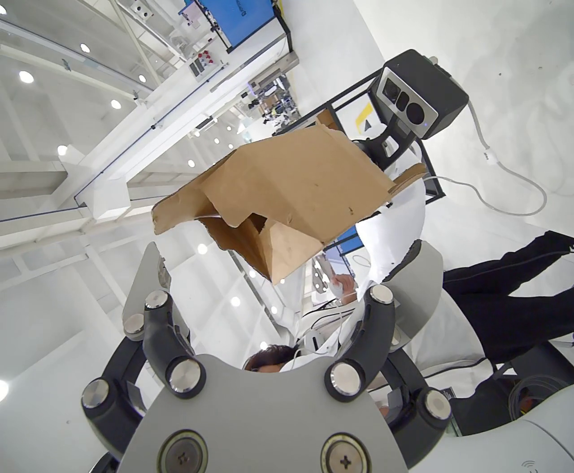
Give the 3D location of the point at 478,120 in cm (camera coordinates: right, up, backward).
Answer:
(33.1, 17.6, -30.9)

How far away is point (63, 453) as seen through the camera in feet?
6.738

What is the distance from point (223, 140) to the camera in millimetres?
5653

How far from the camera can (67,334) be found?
2.753 m

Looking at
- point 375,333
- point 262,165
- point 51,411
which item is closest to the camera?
point 375,333

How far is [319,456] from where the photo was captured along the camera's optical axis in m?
0.045

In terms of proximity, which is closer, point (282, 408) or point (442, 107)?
point (282, 408)

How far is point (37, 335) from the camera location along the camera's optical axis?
8.220 feet

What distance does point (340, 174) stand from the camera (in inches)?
5.79

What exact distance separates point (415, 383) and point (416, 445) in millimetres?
22

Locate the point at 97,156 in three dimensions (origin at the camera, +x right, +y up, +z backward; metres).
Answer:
(-2.822, 1.211, -3.445)

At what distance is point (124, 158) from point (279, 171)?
4.318 metres

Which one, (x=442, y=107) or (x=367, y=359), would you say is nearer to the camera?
(x=367, y=359)

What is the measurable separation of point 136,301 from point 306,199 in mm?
98

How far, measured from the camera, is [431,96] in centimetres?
15.0

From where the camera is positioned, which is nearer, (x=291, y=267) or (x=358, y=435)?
(x=358, y=435)

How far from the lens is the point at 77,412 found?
7.808ft

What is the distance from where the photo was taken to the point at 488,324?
1.844 feet

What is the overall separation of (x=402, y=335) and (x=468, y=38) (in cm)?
40.3

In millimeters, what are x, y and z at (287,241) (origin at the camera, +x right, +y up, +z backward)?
(9, -7, -141)

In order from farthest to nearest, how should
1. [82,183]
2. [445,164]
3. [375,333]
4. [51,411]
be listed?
1. [82,183]
2. [51,411]
3. [445,164]
4. [375,333]

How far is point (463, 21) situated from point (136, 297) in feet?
1.504

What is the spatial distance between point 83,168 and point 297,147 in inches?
182.37
